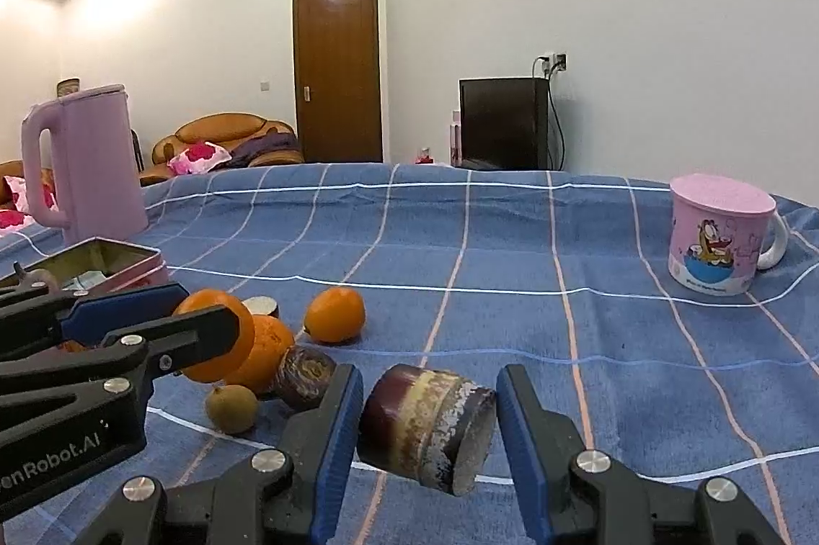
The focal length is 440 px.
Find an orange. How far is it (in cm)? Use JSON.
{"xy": [334, 317], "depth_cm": 26.7}
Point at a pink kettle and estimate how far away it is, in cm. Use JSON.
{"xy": [94, 163], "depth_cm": 45.1}
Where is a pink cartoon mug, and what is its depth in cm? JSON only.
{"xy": [723, 216], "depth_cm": 29.0}
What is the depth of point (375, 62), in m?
4.21
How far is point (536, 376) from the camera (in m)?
0.23
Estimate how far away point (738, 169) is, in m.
0.91
